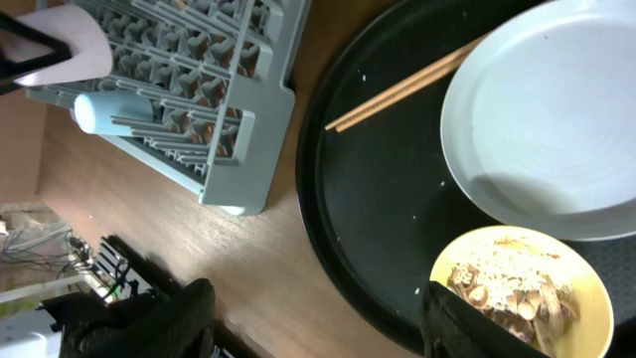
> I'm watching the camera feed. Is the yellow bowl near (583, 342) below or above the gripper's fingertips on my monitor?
Below.
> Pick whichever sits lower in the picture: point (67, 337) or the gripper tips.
Point (67, 337).
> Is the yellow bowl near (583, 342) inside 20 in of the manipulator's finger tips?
Yes.
